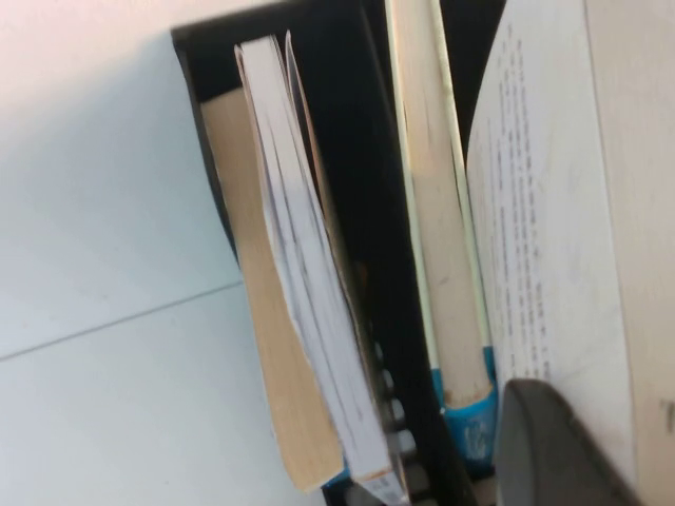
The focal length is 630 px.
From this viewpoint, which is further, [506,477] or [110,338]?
[110,338]

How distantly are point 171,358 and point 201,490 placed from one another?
111 millimetres

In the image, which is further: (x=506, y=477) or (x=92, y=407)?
(x=92, y=407)

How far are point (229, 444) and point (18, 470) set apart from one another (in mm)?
170

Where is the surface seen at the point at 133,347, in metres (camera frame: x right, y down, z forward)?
(-0.169, 0.072, 0.540)

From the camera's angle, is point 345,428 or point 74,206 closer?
point 345,428

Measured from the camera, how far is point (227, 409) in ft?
1.655

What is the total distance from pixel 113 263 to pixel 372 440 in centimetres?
32.8

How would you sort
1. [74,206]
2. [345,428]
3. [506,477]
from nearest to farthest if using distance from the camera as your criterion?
[506,477], [345,428], [74,206]

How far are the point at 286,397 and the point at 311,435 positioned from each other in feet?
0.057

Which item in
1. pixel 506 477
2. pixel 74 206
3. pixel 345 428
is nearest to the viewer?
pixel 506 477

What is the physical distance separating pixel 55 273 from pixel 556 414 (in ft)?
1.487

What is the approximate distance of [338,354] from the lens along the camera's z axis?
219mm

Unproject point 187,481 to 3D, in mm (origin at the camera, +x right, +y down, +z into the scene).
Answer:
(-111, 167, 487)

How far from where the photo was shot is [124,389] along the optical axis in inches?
20.74

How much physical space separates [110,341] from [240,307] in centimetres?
11.4

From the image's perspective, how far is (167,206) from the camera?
1.477 feet

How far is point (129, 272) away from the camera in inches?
19.56

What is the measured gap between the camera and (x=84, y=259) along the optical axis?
0.474 meters

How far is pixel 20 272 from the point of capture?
46.9 centimetres

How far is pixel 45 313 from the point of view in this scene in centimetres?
51.2

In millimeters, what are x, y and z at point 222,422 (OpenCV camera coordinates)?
(-87, 126, 501)

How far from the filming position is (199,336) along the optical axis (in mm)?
535
